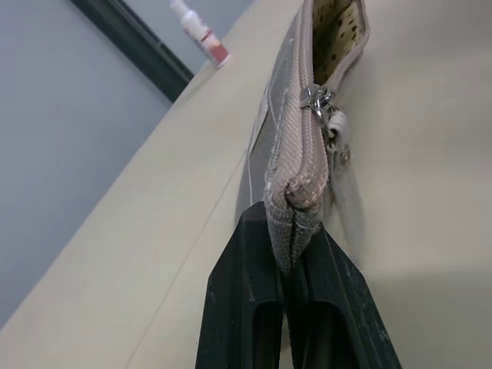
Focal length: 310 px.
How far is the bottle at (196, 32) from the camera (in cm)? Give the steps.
Real size ≈ 3.6 cm
Edge pixels: (191, 37), (206, 25)
Size in pixels = √((206 − 191)² + (37 − 25)²) = 19 px
Depth = focal length × real size ÷ size in pixels = 310 × 3.6 ÷ 19 = 58.7 cm
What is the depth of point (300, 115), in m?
0.080
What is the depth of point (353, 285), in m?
0.064
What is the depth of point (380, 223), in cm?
13.8
